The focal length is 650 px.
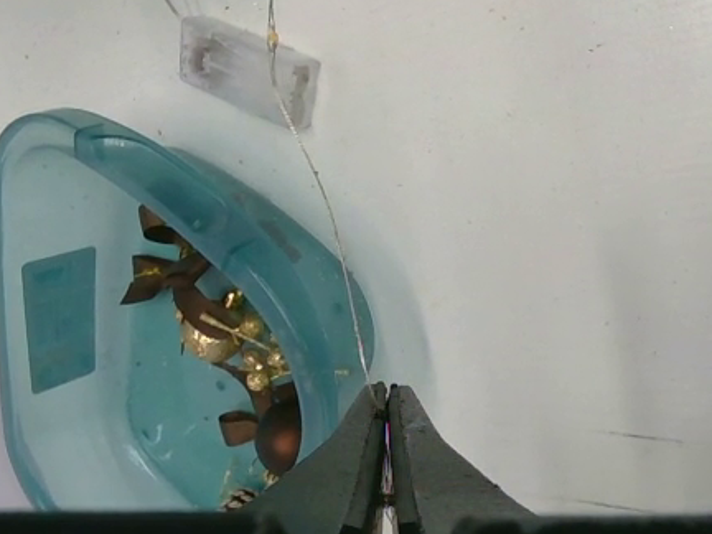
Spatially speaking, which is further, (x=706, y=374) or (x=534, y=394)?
(x=534, y=394)

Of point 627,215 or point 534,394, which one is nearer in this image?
point 627,215

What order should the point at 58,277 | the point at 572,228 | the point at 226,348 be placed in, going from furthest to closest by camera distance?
the point at 58,277 > the point at 226,348 > the point at 572,228

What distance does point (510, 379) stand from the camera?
0.313 meters

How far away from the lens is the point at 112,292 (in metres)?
0.472

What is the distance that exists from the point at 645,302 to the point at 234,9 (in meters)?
0.244

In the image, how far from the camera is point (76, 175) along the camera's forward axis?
0.390m

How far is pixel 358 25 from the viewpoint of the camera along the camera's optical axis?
30.2 cm

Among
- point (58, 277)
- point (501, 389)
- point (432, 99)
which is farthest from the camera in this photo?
point (58, 277)

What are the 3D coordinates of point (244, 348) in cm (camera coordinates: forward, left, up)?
(38.5, 6.5, -4.9)

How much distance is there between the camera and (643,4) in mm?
231

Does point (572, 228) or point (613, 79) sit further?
point (572, 228)

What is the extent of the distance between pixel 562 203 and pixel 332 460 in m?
0.206

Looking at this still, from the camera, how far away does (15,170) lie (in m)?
0.363

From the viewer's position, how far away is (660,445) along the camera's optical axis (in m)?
0.277

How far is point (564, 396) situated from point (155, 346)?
309 mm

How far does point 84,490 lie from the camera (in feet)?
1.729

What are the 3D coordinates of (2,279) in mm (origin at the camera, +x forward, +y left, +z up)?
(409, 217, -8)

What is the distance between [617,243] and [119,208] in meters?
0.311

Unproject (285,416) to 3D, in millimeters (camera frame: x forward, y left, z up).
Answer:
(375, 41, -87)

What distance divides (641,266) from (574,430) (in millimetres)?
91

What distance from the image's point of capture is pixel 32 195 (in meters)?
0.381

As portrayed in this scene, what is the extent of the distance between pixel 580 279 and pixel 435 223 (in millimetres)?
73
